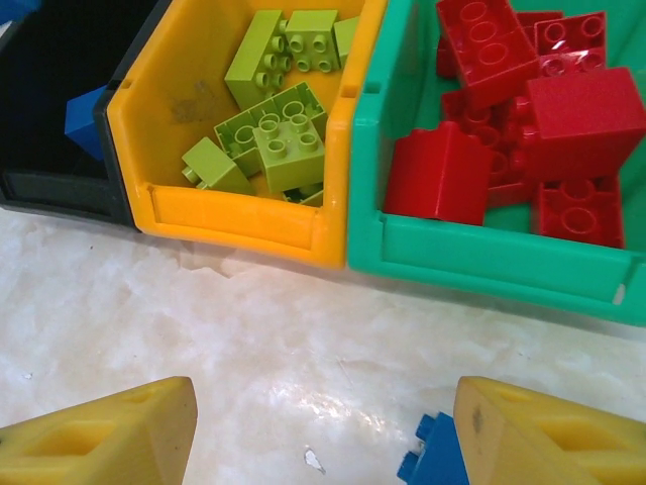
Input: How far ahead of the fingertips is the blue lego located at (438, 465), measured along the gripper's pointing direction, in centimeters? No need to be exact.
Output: 2 centimeters.
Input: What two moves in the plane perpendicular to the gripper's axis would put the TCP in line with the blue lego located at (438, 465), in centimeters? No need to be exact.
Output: Right 4 centimeters and down 6 centimeters.
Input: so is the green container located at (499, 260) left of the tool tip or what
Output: Nope.
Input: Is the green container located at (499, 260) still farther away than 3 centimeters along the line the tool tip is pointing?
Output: Yep.
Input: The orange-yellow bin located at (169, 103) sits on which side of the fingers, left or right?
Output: Left.
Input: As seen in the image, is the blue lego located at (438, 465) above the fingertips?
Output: Nope.
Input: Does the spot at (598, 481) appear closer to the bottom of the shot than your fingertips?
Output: Yep.
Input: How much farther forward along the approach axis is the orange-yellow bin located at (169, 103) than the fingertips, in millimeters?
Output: 157 millimeters.
